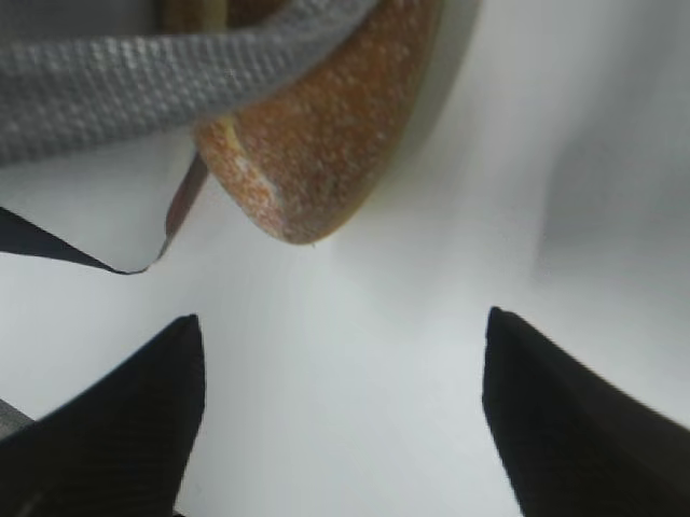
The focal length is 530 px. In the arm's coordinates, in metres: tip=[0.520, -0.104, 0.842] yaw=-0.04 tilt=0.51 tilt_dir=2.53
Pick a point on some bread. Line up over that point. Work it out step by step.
Bread: at (323, 140)
Spot straight below the gripper: (417, 288)
Error right in the picture ≈ -0.006 m
Error up in the picture ≈ 0.047 m
Picture right, in the arm's axes = (cos(yaw), sin(yaw)) = (cos(-0.04), sin(-0.04)) = (0.999, -0.040)
Picture up, in the arm's axes = (-sin(yaw), cos(yaw)) = (0.040, 0.999)
Move = error right × picture right + error up × picture up = -0.006 × (0.999, -0.040) + 0.047 × (0.040, 0.999) = (-0.004, 0.047) m
New position = tip + move = (0.520, -0.104) + (-0.004, 0.047) = (0.516, -0.057) m
Distance to move = √((-0.004)² + 0.047²) = 0.047 m
Already lined up (within 0.02 m)? 0.047 ≥ 0.02, so no
